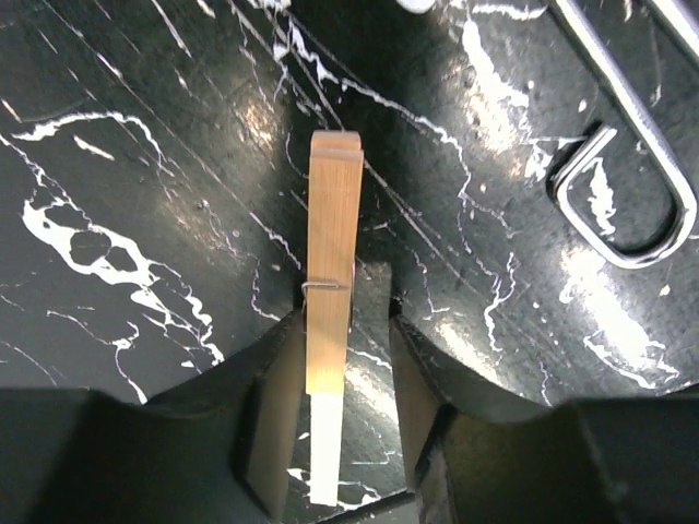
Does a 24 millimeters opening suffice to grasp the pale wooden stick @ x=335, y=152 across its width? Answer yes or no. Yes.
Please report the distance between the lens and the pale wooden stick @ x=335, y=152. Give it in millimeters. Its depth is about 105 millimeters.
